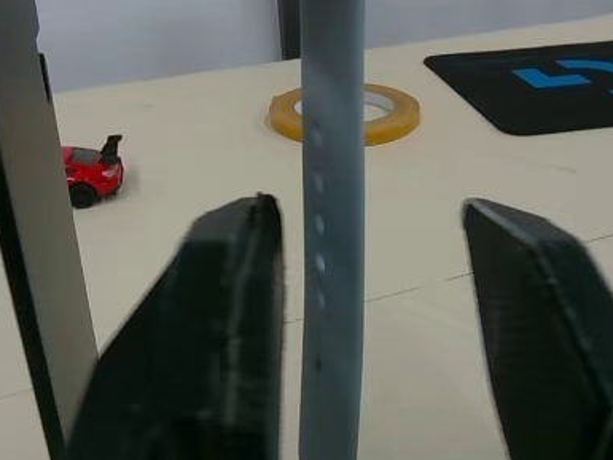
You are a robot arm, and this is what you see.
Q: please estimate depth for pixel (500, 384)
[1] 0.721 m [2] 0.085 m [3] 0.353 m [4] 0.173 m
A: 2
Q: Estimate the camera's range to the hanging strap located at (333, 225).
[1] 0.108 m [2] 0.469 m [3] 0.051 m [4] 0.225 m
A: 1
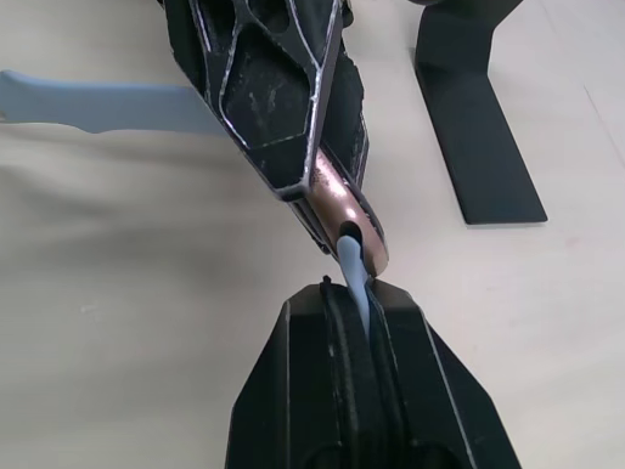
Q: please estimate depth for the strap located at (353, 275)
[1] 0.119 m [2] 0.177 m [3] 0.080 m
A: 3
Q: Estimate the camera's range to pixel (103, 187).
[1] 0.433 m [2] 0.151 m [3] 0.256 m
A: 2
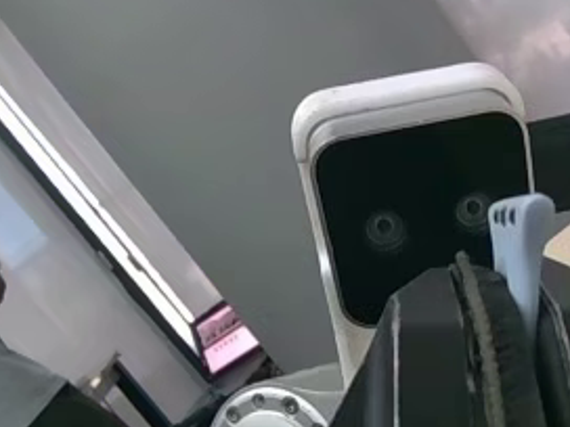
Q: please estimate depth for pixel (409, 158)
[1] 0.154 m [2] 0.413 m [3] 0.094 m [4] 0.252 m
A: 1
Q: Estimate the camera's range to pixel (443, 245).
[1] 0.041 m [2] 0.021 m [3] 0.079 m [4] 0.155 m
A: 4
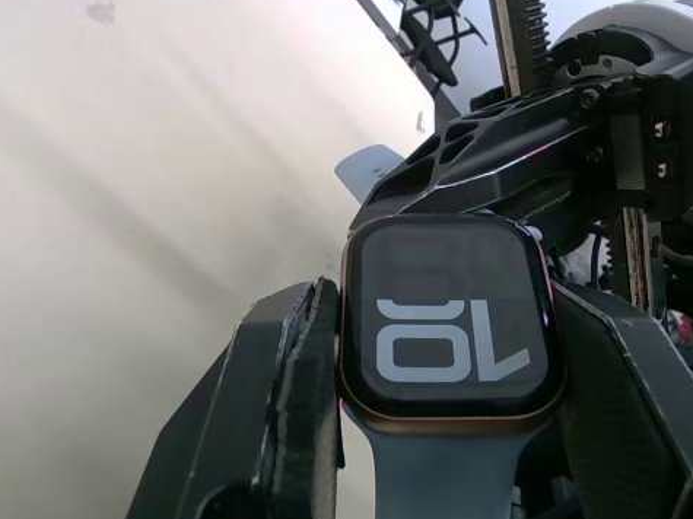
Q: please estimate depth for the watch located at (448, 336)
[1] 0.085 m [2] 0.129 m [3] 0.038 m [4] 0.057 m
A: 1
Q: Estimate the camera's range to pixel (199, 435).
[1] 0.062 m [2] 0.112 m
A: 1
